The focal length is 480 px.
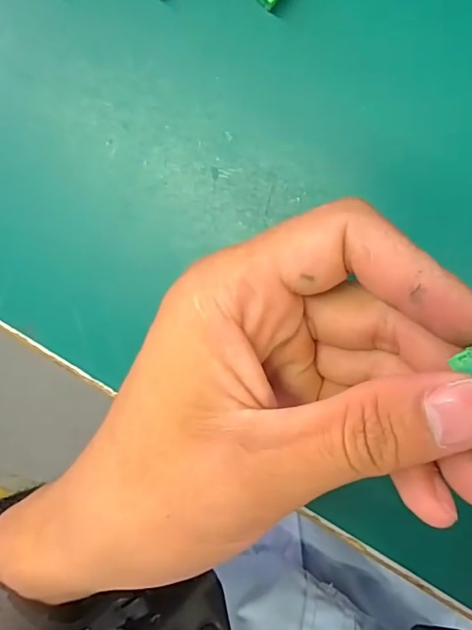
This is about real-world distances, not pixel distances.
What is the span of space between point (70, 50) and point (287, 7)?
2.124 feet

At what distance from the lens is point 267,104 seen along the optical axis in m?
0.180

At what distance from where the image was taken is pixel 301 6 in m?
0.174

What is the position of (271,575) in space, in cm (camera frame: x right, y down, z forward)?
(2.3, 15.3, 28.0)

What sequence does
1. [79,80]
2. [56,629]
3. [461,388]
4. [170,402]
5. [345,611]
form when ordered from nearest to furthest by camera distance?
[461,388] → [170,402] → [56,629] → [345,611] → [79,80]

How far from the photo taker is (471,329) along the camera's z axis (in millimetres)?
112

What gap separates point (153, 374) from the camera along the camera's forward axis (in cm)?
13.2

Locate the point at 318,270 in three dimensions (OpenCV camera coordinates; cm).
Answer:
(2.2, -1.2, 12.3)

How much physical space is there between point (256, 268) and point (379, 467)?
0.191 feet

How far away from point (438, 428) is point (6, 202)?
0.732 meters

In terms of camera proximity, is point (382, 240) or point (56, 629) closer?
point (382, 240)

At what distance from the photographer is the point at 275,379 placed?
0.152 m

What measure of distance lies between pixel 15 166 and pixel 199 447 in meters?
0.701

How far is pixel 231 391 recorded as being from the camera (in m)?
0.126

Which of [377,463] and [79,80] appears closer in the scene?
[377,463]

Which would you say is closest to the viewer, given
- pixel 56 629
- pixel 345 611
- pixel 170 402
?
pixel 170 402

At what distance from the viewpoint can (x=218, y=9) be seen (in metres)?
0.181

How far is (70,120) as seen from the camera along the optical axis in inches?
29.54

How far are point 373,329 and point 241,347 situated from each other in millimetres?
39

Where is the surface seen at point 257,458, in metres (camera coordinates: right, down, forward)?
(0.006, 0.035, 0.115)

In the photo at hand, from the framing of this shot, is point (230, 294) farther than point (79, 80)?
No

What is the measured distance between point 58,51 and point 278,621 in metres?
0.748

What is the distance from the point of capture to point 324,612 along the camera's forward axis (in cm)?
26.0
